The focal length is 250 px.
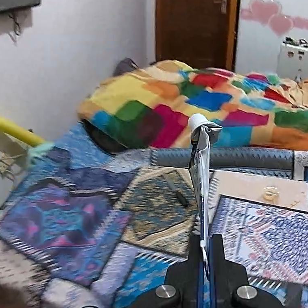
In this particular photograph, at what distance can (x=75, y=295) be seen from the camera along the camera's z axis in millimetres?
322

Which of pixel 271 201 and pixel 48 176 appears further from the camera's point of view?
pixel 48 176

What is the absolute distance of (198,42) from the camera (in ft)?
8.743

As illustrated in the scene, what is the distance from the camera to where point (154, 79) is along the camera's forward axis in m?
0.949

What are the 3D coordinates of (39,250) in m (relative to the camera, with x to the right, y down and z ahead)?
(-0.201, 0.153, 0.371)

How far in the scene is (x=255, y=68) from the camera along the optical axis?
2027mm

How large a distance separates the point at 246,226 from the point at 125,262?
0.742 feet

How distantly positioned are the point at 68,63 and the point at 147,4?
1591 millimetres

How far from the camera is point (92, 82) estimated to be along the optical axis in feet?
6.214

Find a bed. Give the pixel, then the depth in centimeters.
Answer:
(133,211), 49.0 centimeters

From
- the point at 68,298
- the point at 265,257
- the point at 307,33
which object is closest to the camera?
the point at 68,298

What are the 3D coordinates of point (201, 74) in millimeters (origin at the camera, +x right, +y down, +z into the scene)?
(207, -376, 1116)

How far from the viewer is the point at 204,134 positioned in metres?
0.137

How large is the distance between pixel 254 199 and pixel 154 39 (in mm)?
2777

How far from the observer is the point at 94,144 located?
83.8 cm

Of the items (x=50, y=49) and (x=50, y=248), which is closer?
(x=50, y=248)

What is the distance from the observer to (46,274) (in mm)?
338

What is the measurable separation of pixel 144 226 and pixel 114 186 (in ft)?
0.411
